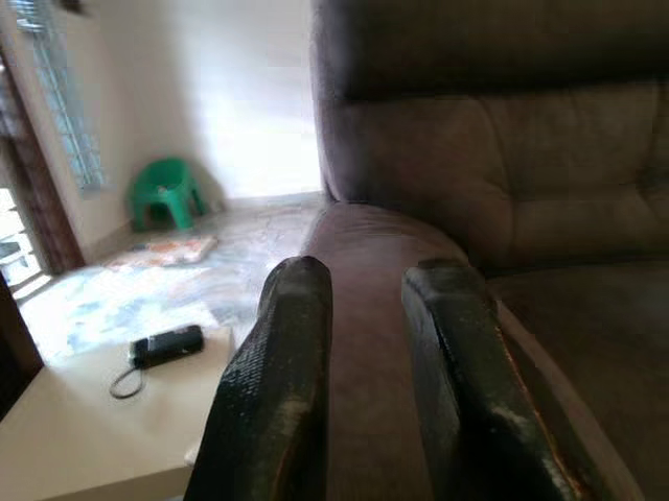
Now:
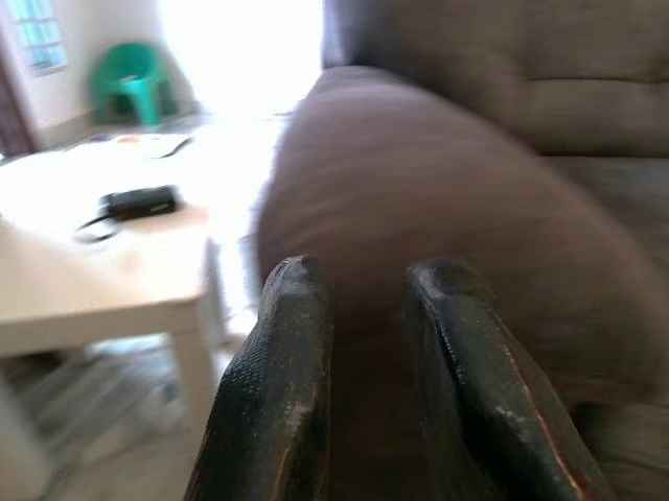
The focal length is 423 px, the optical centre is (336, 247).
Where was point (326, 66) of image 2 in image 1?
[331, 203]
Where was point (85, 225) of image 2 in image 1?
[117, 380]
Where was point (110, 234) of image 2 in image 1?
[141, 386]
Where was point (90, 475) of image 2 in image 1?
out of view
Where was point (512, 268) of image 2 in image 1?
out of view
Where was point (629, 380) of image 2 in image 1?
out of view
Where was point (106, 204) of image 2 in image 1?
[137, 354]
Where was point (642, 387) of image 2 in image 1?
out of view
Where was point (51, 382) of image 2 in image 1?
out of view
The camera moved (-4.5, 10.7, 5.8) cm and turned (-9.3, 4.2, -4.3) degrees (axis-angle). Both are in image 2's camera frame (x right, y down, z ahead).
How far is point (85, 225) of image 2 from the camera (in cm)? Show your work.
Match in image 1: (117, 380)
Lens distortion: small
With the camera's turn undone = (117, 380) rotated by (9.3, -4.2, 4.3) degrees = (77, 294)
Shift in y = 294 - 225 = 69 px
Pixels from centre = 294 - 247 = 47 px
Depth = (focal length * move down - pixels from centre * move ahead) / shift = (423 * 10.7 - 47 * 5.8) / 69 = (4526.1 - 272.6) / 69 = 4253.5 / 69 = 61.6 cm
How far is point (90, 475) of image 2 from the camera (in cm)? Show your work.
Match in image 1: out of view, so can't triangulate
Depth: about 69.8 cm
